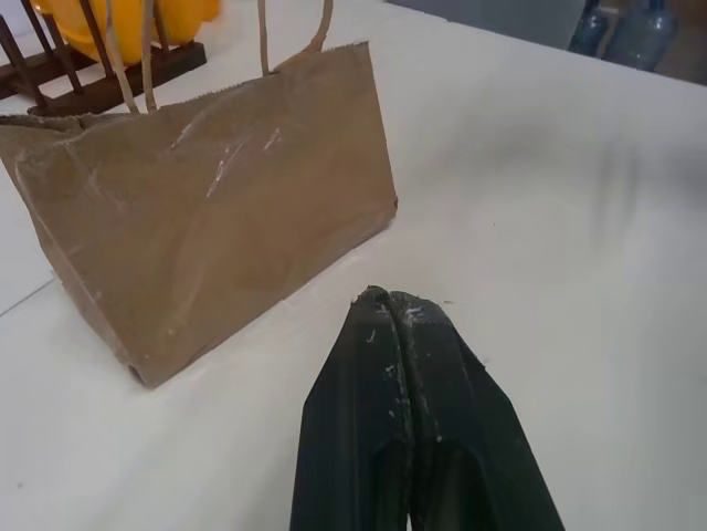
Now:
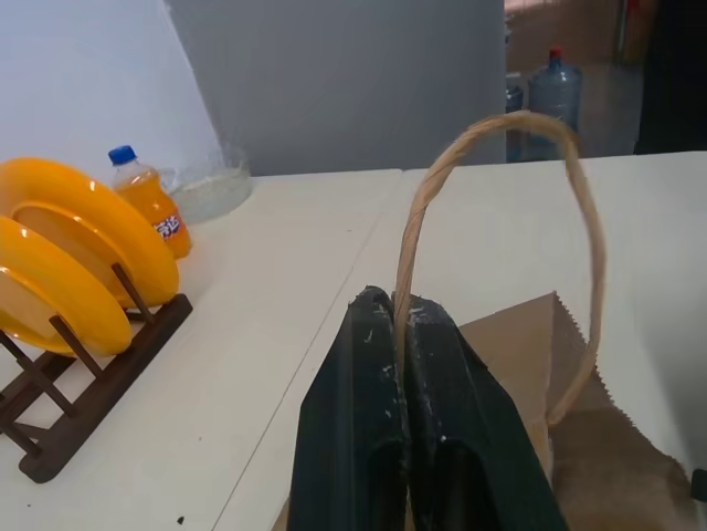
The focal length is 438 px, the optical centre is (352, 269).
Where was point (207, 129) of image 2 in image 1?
out of view
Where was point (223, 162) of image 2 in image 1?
out of view
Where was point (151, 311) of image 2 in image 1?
[170, 48]
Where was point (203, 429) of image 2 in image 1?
hidden
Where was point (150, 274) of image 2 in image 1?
[178, 0]
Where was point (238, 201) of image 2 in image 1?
out of view
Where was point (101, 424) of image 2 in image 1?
[101, 114]
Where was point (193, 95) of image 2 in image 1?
out of view
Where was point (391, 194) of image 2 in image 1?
[425, 34]
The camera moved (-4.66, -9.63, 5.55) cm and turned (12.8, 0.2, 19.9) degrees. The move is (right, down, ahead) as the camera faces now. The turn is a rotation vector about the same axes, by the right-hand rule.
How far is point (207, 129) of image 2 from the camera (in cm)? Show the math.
Same point in image 1: out of view, so can't triangulate
Estimated depth ≈ 77.4 cm
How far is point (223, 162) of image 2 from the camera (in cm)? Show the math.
Same point in image 1: out of view, so can't triangulate
Estimated depth ≈ 72.2 cm
